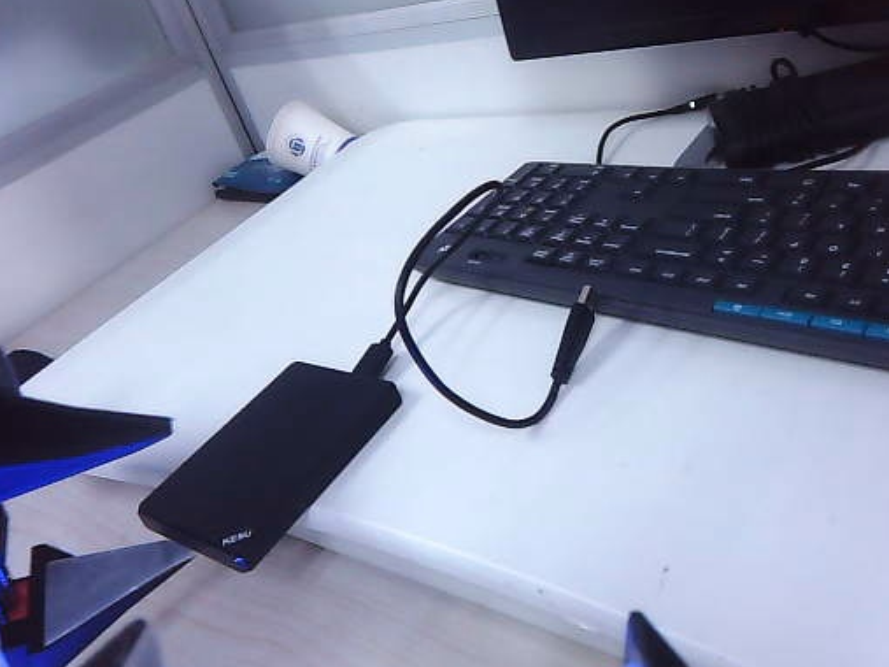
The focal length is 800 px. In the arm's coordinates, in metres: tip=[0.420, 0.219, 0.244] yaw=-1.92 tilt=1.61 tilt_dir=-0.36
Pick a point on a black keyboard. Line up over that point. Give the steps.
Black keyboard: pixel (888, 271)
Going straight down, the gripper lands: below the picture
Gap right in the picture ≈ 0.164 m
Gap up in the picture ≈ 0.261 m
Picture right, in the arm's axes = (cos(yaw), sin(yaw)) = (cos(-1.92), sin(-1.92)) = (-0.342, -0.940)
Picture up, in the arm's axes = (-sin(yaw), cos(yaw)) = (0.940, -0.342)
Move = gap right × picture right + gap up × picture up = 0.164 × (-0.342, -0.940) + 0.261 × (0.940, -0.342) = (0.189, -0.243) m
Target = tip + move = (0.420, 0.219) + (0.189, -0.243) = (0.609, -0.024) m
Distance to move = √(0.189² + (-0.243)²) = 0.308 m
Lined up to begin with (within 0.02 m)? 0.308 ≥ 0.02, so no
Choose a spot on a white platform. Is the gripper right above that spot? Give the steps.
White platform: pixel (809, 518)
Going straight down, the gripper lands: below the picture
Gap right in the picture ≈ 0.092 m
Gap up in the picture ≈ 0.157 m
Picture right, in the arm's axes = (cos(yaw), sin(yaw)) = (cos(-1.92), sin(-1.92)) = (-0.342, -0.940)
Picture up, in the arm's axes = (-sin(yaw), cos(yaw)) = (0.940, -0.342)
Move = gap right × picture right + gap up × picture up = 0.092 × (-0.342, -0.940) + 0.157 × (0.940, -0.342) = (0.116, -0.140) m
Target = tip + move = (0.420, 0.219) + (0.116, -0.140) = (0.536, 0.079) m
Distance to move = √(0.116² + (-0.140)²) = 0.182 m
Lined up (within 0.02 m)? 0.182 ≥ 0.02, so no
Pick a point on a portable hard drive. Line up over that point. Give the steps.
Portable hard drive: pixel (234, 499)
Going straight down, the gripper lands: below the picture
Gap right in the picture ≈ -0.147 m
Gap up in the picture ≈ 0.215 m
Picture right, in the arm's axes = (cos(yaw), sin(yaw)) = (cos(-1.92), sin(-1.92)) = (-0.342, -0.940)
Picture up, in the arm's axes = (-sin(yaw), cos(yaw)) = (0.940, -0.342)
Move = gap right × picture right + gap up × picture up = -0.147 × (-0.342, -0.940) + 0.215 × (0.940, -0.342) = (0.252, 0.065) m
Target = tip + move = (0.420, 0.219) + (0.252, 0.065) = (0.672, 0.284) m
Distance to move = √(0.252² + 0.065²) = 0.260 m
Lined up to begin with (within 0.02 m)? 0.260 ≥ 0.02, so no
